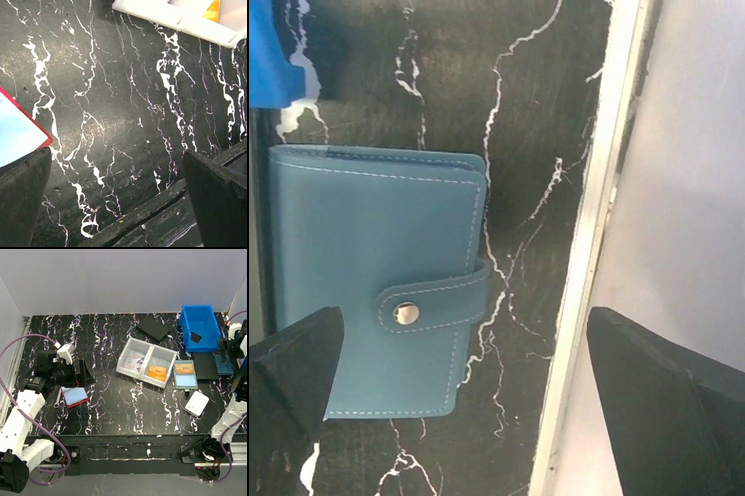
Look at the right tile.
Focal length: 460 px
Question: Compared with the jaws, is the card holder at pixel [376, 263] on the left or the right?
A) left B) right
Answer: A) left

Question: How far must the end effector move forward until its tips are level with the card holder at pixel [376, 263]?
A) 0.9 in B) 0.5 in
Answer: A) 0.9 in

